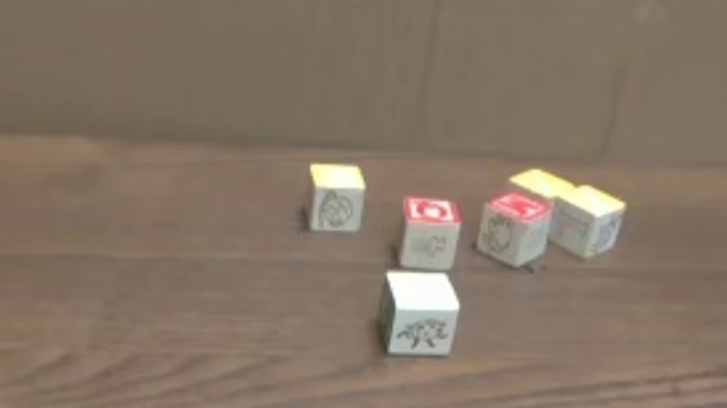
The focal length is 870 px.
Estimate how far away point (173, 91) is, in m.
0.60
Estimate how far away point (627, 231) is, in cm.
54.6
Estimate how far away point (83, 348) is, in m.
0.40
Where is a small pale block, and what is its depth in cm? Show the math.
Position in the image: (518, 215)
Opposite edges: (505, 264), (522, 194)
Span in pixels = sqrt((522 - 505)^2 + (264 - 194)^2) = 72 px
True span: about 4.1 cm
Depth = focal length * true span / span in pixels = 870 * 4.1 / 72 = 49.5 cm
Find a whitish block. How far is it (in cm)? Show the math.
Position in the image: (417, 308)
Opposite edges: (419, 274), (419, 353)
Span in pixels = 353 - 274 = 79 px
True span: about 3.8 cm
Depth = focal length * true span / span in pixels = 870 * 3.8 / 79 = 41.8 cm
